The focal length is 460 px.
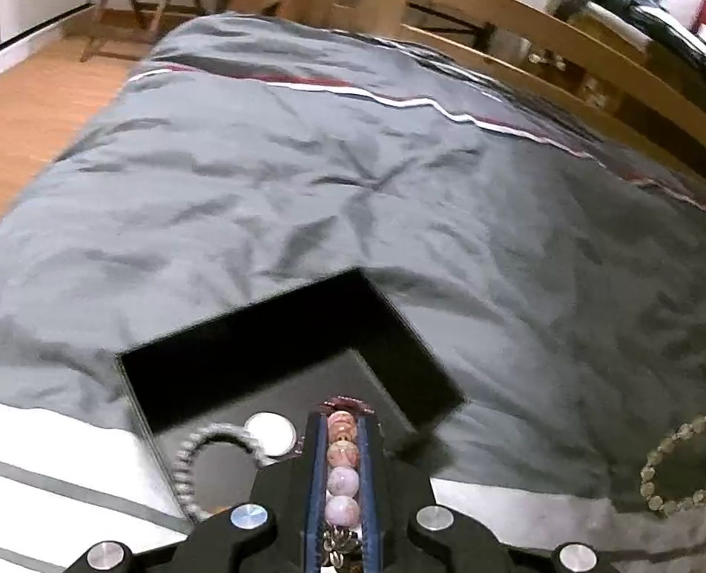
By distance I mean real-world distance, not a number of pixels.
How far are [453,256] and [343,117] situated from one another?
0.24 metres

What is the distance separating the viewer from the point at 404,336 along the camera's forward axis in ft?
0.97

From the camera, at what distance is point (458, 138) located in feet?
1.86

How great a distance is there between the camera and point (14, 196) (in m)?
1.04

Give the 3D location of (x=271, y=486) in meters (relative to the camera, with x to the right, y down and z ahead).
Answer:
(-0.017, 0.040, 0.085)

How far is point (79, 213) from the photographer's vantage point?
0.34 m

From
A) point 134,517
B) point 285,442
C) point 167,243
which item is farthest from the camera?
point 167,243

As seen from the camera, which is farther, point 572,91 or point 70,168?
point 572,91

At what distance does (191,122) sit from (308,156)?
13.5 cm

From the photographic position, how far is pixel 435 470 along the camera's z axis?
29.1 cm

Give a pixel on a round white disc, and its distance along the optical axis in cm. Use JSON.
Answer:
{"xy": [271, 428], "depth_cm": 28.7}

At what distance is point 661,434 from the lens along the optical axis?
368 mm

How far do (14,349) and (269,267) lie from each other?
208 mm

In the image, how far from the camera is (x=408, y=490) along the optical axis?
8.3cm

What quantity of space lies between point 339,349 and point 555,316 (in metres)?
0.23

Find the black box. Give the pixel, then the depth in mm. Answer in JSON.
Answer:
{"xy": [291, 365], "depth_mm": 324}

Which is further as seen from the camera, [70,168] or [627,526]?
[70,168]

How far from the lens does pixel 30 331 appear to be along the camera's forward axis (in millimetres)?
259

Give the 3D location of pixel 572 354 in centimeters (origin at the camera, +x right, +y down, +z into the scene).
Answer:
(21.2, 6.3, 40.3)
